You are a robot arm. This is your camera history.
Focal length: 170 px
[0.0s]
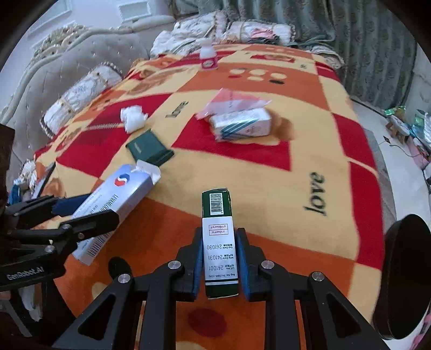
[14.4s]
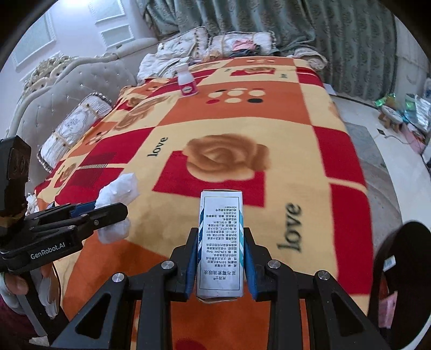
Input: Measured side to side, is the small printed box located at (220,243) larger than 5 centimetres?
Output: no
